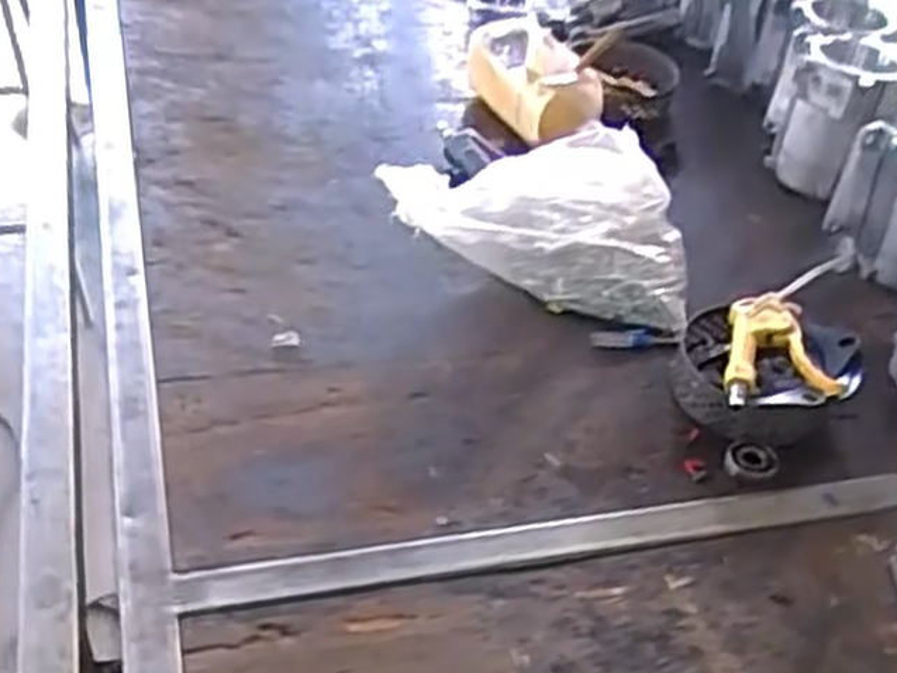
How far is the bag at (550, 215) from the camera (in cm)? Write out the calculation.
Edges: (373, 174), (682, 235)
Real span ≈ 28.5 cm
Apparent span = √((682 − 373)² + (235 − 174)²) = 315 px
Focal length ≈ 1080 px
Distance from the camera = focal length × real span ÷ apparent span = 1080 × 28.5 ÷ 315 = 97.7 cm
